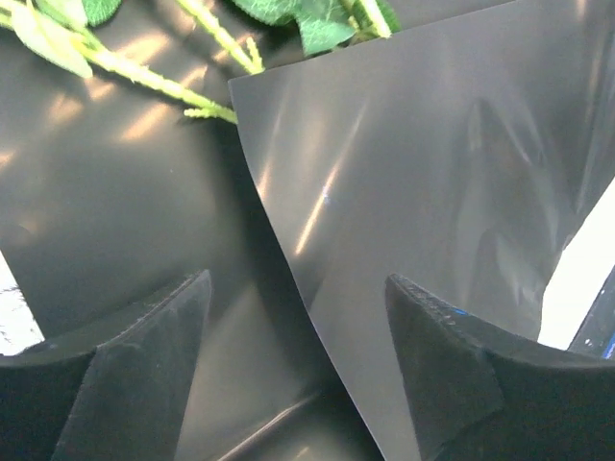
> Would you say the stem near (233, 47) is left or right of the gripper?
left
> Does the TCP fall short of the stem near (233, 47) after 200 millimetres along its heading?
nope
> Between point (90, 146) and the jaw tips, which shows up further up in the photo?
point (90, 146)
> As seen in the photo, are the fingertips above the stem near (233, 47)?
nope
